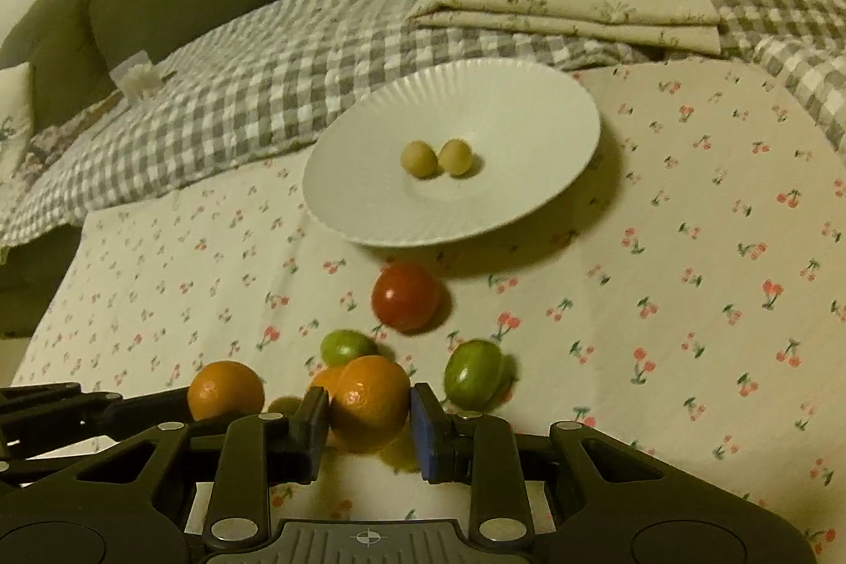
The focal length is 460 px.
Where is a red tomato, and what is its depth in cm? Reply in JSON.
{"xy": [404, 292], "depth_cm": 24.5}
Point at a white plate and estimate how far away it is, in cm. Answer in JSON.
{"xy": [530, 123], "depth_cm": 30.2}
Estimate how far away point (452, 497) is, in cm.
18.9
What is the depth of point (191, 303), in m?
0.356
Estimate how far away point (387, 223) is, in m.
0.289
